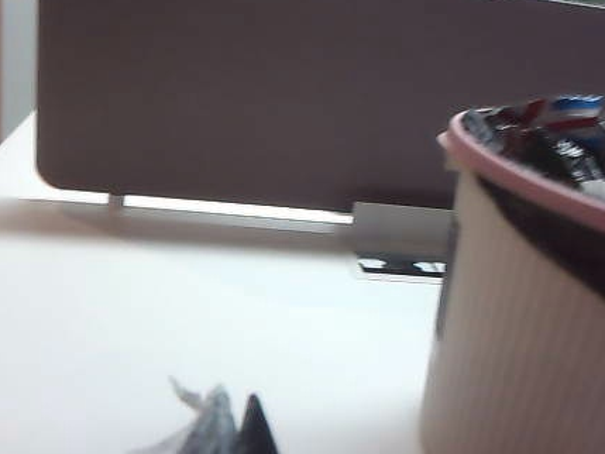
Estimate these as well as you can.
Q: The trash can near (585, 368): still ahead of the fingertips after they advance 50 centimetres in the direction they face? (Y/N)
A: N.
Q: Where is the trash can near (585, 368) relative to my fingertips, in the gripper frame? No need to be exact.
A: 7 inches right, then 9 inches down, then 9 inches forward.
